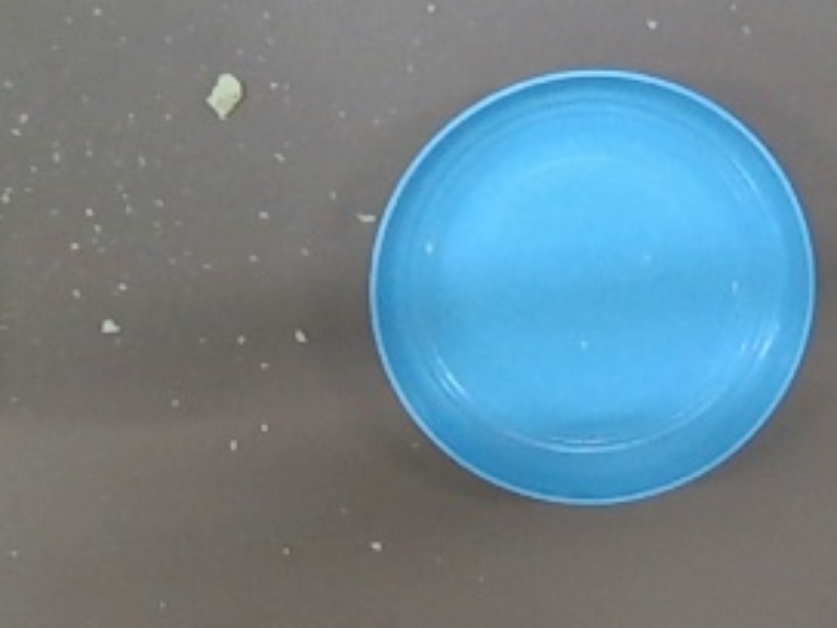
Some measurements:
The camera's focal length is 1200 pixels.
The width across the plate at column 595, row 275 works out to 20 centimetres.
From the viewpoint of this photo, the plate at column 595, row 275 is 55 centimetres away.
